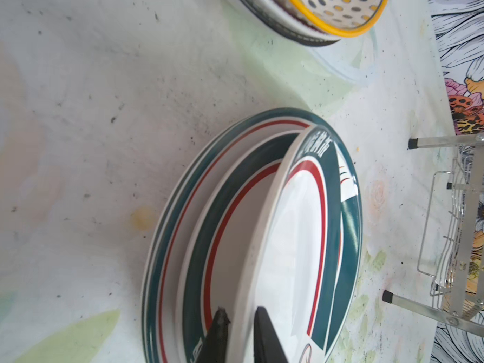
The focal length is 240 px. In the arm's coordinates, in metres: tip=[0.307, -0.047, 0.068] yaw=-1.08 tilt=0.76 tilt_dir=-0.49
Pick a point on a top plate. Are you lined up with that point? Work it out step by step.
Top plate: pixel (297, 241)
Spot straight below the gripper: (206, 297)
Offset right in the image ≈ 0.083 m
Offset up in the image ≈ 0.008 m
Image right, in the arm's axes = (cos(yaw), sin(yaw)) = (cos(-1.08), sin(-1.08)) = (0.471, -0.882)
Image up, in the arm's axes = (-sin(yaw), cos(yaw)) = (0.882, 0.471)
Move = offset right · image right + offset up · image up = 0.083 · (0.471, -0.882) + 0.008 · (0.882, 0.471) = (0.046, -0.069) m
New position = tip + move = (0.307, -0.047) + (0.046, -0.069) = (0.353, -0.116) m
Distance to move = √(0.046² + (-0.069)²) = 0.083 m
Lined up (within 0.02 m)? 0.083 ≥ 0.02, so no
